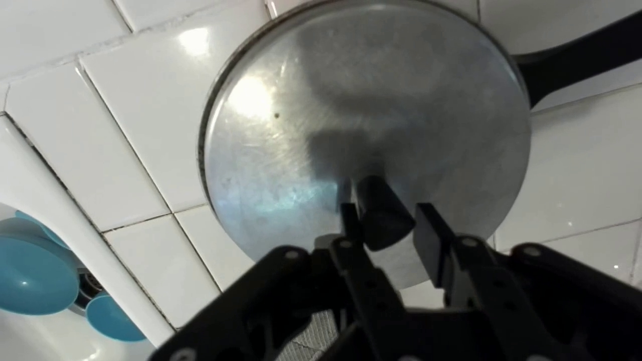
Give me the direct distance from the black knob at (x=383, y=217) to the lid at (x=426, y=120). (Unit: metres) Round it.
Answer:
0.05 m.
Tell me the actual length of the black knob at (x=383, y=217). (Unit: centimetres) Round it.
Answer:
3 cm.
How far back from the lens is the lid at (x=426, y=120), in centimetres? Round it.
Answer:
16 cm.
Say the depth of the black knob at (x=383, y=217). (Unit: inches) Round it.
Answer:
6 in.
